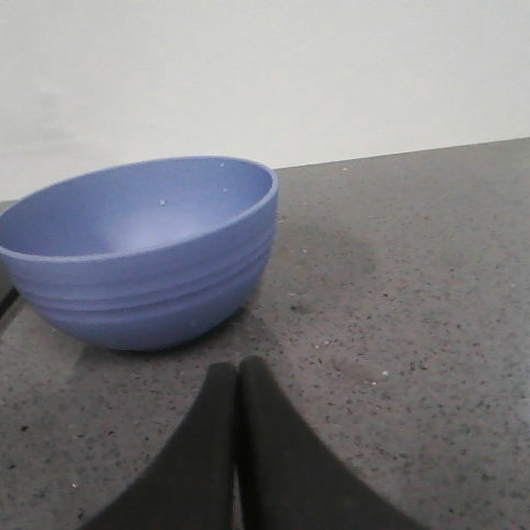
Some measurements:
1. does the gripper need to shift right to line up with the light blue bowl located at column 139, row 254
No.
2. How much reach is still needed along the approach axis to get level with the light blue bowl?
4.0 inches.
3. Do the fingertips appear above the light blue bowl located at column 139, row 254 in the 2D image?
No.
